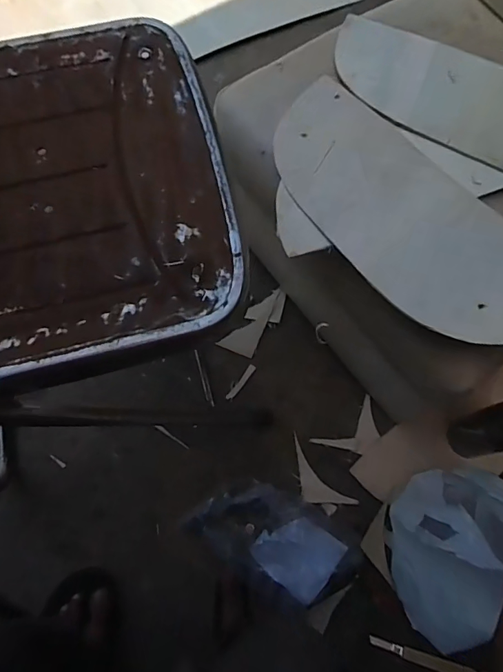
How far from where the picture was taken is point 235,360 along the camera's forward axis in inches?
30.27

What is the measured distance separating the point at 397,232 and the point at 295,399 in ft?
1.173

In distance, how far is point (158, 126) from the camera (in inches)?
16.44

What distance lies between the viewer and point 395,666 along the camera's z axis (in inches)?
24.83

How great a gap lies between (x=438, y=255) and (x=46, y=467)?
65.7cm

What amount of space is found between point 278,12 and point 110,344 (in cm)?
105.3

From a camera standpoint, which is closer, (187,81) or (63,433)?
(187,81)

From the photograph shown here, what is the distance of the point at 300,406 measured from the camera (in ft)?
2.452

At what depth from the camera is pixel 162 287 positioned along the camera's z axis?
14.18 inches

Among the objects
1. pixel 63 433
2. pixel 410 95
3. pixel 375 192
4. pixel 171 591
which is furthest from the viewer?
pixel 63 433

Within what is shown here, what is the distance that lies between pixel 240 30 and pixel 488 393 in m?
0.959

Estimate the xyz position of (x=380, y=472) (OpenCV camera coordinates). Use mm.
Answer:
(207, 220, 701)

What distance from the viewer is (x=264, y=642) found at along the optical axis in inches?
24.34

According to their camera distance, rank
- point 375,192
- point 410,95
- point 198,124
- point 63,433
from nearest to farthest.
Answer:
point 198,124 < point 375,192 < point 410,95 < point 63,433

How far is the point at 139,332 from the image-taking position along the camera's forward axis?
1.135ft

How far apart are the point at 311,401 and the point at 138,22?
575 millimetres

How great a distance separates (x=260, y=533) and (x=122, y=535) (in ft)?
0.703

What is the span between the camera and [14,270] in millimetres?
369

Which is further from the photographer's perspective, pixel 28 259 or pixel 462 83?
pixel 462 83

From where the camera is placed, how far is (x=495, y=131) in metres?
0.546

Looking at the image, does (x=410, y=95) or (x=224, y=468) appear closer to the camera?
(x=410, y=95)

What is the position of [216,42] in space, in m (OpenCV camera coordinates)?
(-0.080, -0.678, 1.009)

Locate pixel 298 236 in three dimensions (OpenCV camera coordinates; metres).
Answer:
(0.054, -0.116, 0.511)
